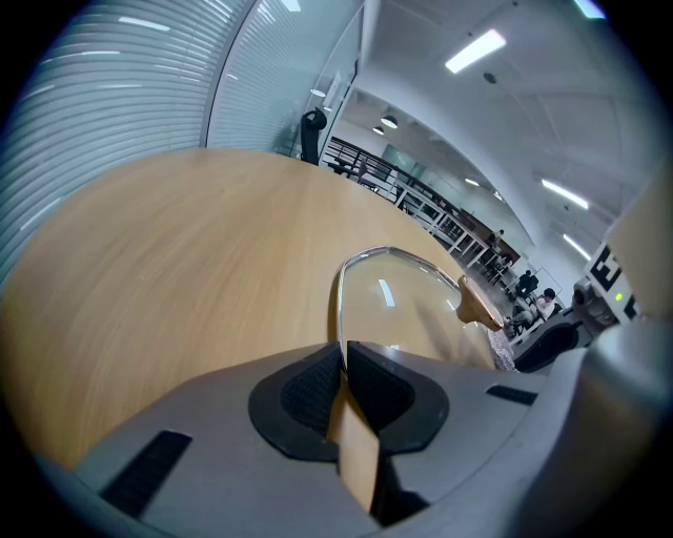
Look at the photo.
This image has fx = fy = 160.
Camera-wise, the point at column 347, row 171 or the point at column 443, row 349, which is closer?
The point at column 443, row 349.
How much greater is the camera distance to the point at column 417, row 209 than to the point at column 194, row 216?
About 3313 mm.
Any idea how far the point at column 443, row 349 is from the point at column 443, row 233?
About 4489 mm.
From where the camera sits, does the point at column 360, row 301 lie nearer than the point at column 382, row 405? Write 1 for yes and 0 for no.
0
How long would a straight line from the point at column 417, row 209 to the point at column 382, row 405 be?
About 4148 mm.
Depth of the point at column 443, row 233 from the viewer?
About 3661 mm.
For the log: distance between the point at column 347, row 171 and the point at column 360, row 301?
About 1231 mm.
